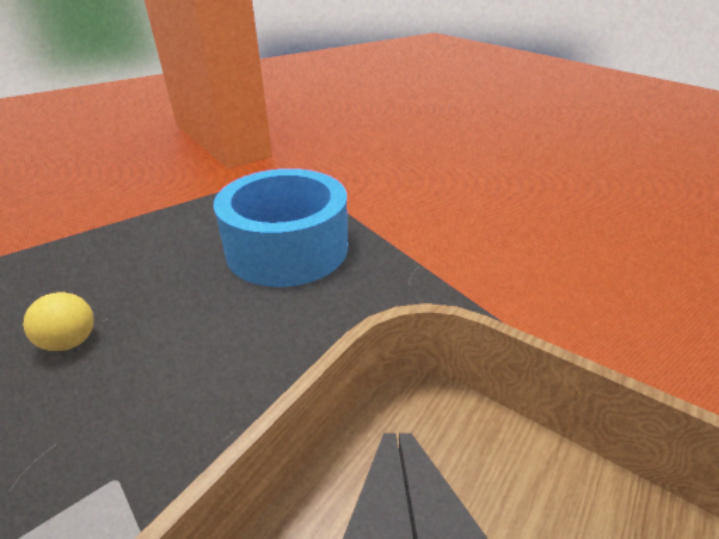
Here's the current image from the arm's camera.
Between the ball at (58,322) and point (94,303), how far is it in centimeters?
5.7 centimeters.
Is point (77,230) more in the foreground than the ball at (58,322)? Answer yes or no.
No.
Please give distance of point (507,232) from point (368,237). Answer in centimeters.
161.3 centimeters.
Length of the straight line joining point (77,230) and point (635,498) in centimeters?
215.5 centimeters.
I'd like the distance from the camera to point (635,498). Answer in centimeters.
20.0 centimeters.
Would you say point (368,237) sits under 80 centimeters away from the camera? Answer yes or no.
Yes.
